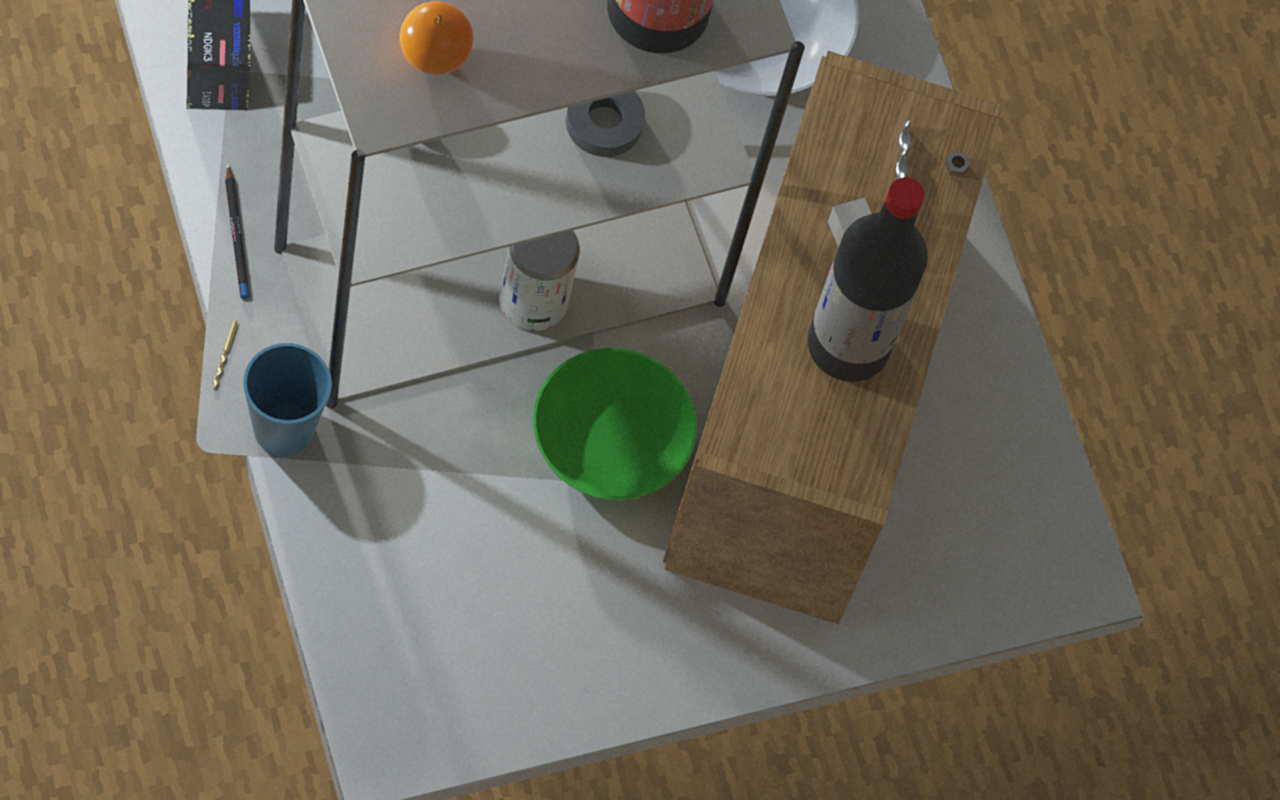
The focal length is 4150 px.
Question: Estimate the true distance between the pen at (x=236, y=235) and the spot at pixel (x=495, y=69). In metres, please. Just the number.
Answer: 0.55

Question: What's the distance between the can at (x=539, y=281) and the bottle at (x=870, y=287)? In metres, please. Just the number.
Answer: 0.43

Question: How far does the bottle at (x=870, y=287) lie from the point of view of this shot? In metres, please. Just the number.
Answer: 3.52

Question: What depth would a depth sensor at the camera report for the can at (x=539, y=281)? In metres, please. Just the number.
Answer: 3.84

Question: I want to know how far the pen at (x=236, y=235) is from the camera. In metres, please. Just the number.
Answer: 3.95

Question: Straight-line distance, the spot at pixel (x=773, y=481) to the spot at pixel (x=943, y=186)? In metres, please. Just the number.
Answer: 0.34

